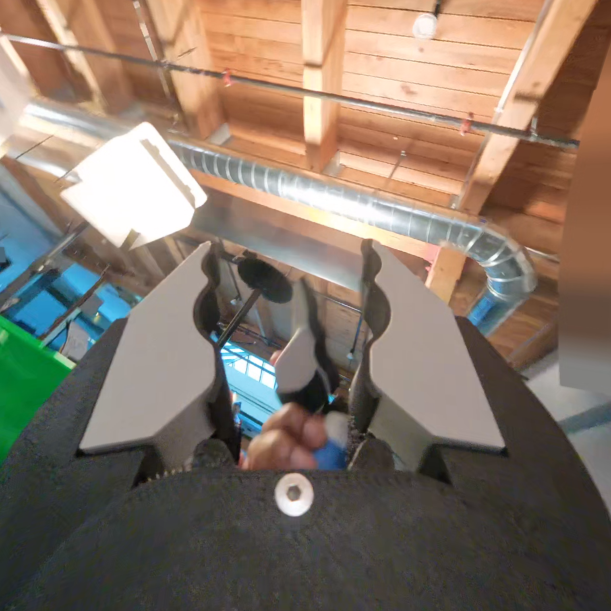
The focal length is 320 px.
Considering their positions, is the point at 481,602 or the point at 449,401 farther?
the point at 449,401

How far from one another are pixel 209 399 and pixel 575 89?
8.606ft

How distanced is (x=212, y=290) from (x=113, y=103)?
14.277 ft

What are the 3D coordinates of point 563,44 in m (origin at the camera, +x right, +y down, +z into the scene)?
(1.165, -1.192, 1.403)

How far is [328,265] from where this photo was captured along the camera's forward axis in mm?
2606

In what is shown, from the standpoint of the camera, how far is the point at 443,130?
226.0cm

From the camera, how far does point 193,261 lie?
11.3 centimetres

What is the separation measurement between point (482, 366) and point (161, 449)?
7.4cm

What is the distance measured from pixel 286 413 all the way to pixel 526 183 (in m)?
2.786

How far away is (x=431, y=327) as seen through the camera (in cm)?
8.9

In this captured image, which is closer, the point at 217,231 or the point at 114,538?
the point at 114,538

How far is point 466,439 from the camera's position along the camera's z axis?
0.066 meters

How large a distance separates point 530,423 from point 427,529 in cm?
3.4

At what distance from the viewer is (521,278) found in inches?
79.07

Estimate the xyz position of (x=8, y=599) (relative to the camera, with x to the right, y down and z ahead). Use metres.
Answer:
(-0.040, 0.039, 0.045)

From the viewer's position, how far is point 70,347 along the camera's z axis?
269.2 centimetres

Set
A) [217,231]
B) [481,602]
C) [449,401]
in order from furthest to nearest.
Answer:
1. [217,231]
2. [449,401]
3. [481,602]

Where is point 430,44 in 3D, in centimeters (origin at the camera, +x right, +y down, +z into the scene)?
(77.7, -163.4, 189.5)

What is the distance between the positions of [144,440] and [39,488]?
0.017 m

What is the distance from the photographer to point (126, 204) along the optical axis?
770mm

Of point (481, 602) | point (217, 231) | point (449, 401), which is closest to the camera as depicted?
point (481, 602)

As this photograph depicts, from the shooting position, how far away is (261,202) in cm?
286.5
